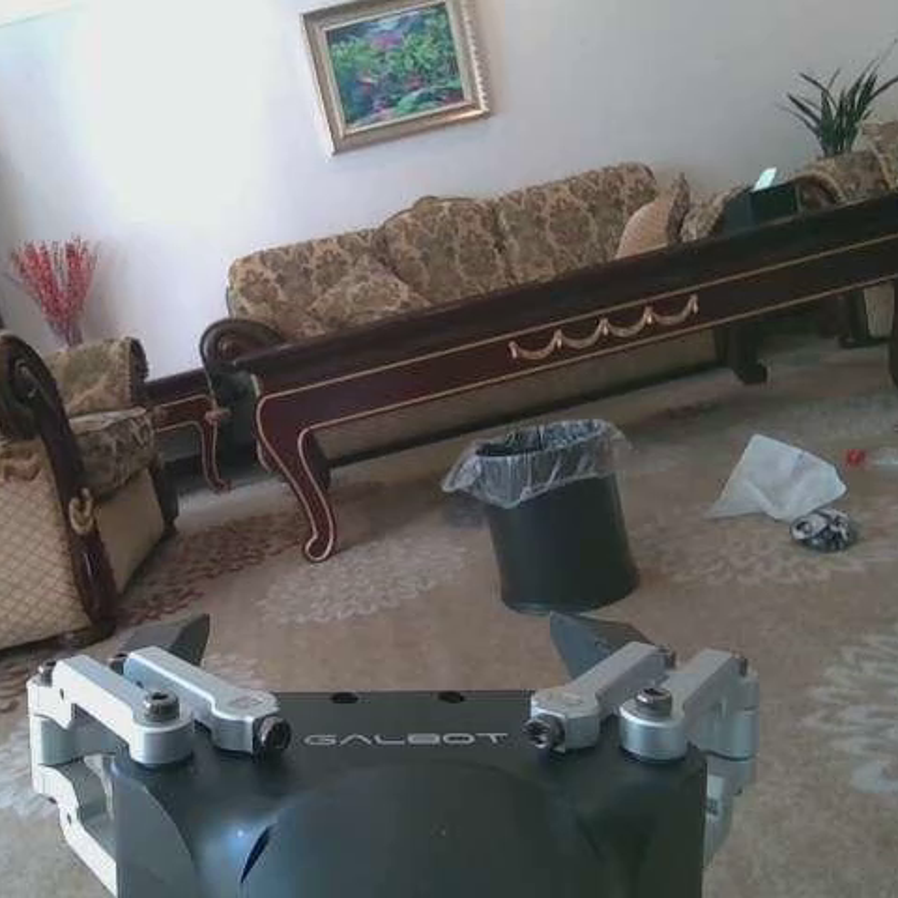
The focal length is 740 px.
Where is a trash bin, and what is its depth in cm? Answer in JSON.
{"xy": [547, 487], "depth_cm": 110.9}
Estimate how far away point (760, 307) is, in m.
1.723
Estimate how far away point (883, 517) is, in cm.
119.2
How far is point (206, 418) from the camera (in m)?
2.902
